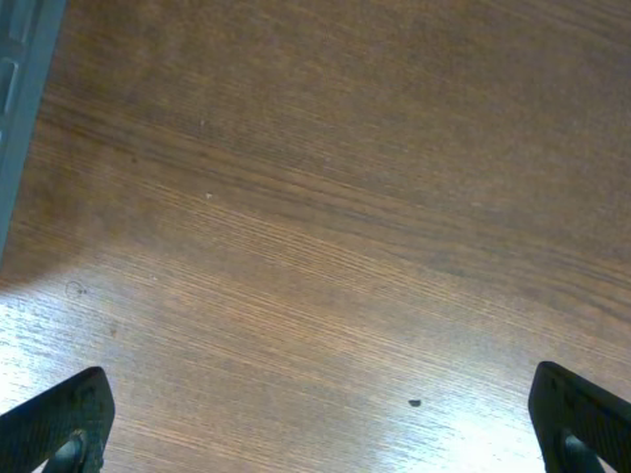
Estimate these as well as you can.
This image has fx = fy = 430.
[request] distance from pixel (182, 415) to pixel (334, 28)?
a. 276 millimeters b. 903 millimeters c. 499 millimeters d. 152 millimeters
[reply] a
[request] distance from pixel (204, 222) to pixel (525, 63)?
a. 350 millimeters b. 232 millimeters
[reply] b
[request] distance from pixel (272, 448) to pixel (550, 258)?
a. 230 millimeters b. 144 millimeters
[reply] a
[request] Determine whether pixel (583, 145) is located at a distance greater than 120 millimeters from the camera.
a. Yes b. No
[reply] a
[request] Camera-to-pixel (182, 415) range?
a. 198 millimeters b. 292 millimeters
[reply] b
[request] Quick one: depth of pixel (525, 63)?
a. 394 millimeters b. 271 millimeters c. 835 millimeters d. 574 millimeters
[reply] b
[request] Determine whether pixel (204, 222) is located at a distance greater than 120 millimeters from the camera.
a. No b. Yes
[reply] b
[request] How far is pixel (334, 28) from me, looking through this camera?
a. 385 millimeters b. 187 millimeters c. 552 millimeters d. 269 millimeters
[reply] d
